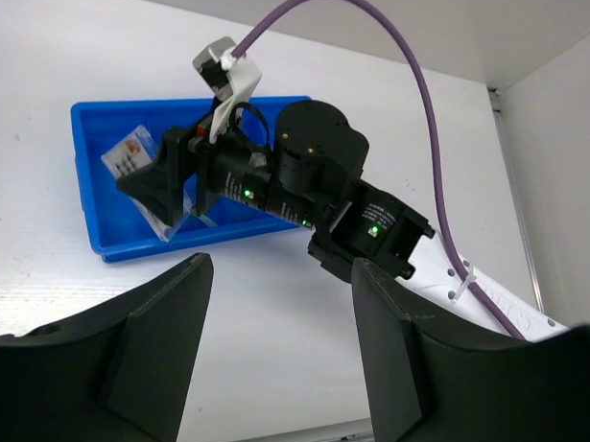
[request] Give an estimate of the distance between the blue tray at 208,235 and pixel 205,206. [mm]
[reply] ~129 mm.
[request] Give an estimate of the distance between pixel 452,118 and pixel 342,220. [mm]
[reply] ~647 mm.
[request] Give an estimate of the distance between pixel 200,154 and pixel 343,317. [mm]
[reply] ~394 mm.
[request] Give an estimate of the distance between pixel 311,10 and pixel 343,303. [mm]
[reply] ~521 mm.
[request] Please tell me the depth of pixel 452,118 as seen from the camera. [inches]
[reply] ~33.5 in.
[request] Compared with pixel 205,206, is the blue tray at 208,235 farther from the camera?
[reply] Yes.
